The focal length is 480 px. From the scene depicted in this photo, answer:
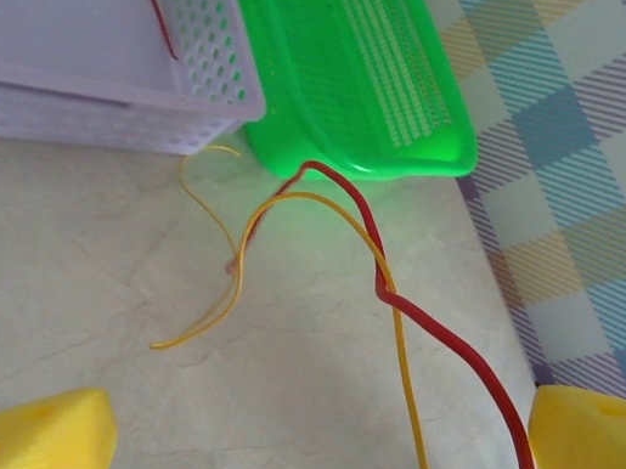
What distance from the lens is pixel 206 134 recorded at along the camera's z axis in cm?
33.5

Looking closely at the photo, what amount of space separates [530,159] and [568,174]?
0.055m

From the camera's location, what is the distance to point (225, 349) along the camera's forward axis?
1.089 ft

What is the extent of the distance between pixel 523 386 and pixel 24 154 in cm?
58.0

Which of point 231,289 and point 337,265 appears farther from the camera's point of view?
point 337,265

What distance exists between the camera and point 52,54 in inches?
12.53

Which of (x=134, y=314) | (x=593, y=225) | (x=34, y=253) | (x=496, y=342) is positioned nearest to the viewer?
(x=34, y=253)

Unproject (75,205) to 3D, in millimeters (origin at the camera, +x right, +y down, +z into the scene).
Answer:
(-147, -18, 296)

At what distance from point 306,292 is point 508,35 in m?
0.518

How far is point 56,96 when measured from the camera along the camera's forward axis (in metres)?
0.240

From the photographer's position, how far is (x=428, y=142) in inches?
20.39

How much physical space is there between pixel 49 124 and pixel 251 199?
6.38 inches

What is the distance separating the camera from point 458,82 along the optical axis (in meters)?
0.733

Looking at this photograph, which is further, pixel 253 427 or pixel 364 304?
pixel 364 304

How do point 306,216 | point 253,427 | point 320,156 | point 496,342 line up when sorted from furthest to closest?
point 496,342 → point 306,216 → point 320,156 → point 253,427

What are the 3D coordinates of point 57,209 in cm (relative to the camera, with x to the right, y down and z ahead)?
(-15.4, -1.5, 28.8)

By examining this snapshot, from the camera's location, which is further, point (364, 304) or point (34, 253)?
point (364, 304)

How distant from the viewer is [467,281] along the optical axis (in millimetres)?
586

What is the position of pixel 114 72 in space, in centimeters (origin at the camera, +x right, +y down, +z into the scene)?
(-14.4, -11.8, 34.7)

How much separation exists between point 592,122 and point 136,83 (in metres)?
0.562

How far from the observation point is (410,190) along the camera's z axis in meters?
0.570

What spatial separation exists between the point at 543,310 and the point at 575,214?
144 millimetres

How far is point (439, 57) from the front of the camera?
0.521 metres
